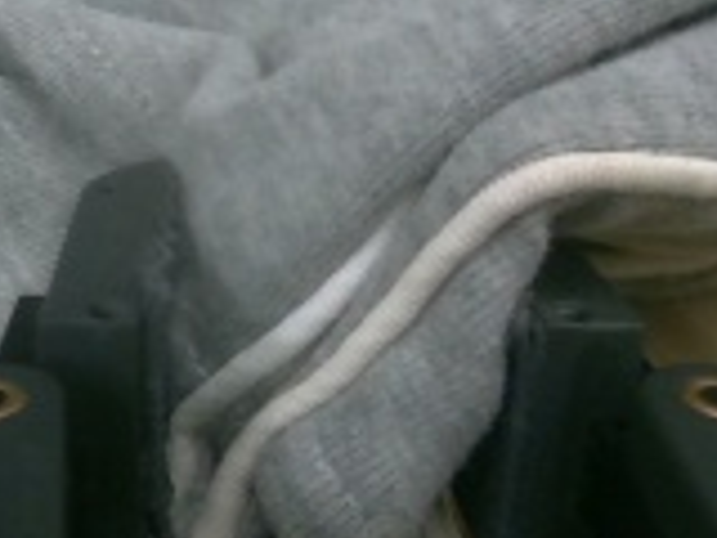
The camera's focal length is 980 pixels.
- viewer distance to the white drawstring near [692, 177]: 7.9 centimeters
- the point at [163, 226] depth estimate: 8.6 centimeters
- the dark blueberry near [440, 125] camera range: Not in the image
